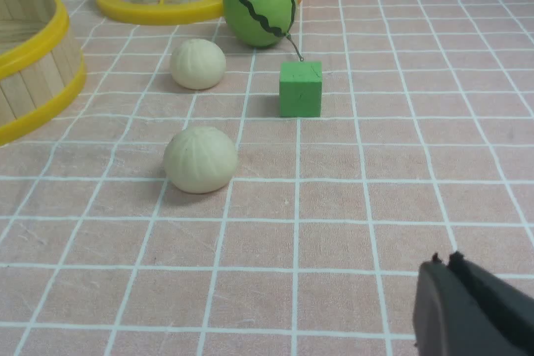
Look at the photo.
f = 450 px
Prompt: How far is the green ball located at [259, 20] from where the picture was taken (centimeters)? No need to be exact.
Response: roughly 45 cm

Prompt: Is the breadth of the green cube located at [300, 89] smaller than 8 cm?
Response: yes

Prompt: What would a ruler say the green cube located at [300, 89] is, lengthwise (centimeters)? No need to be exact.
Response: roughly 5 cm

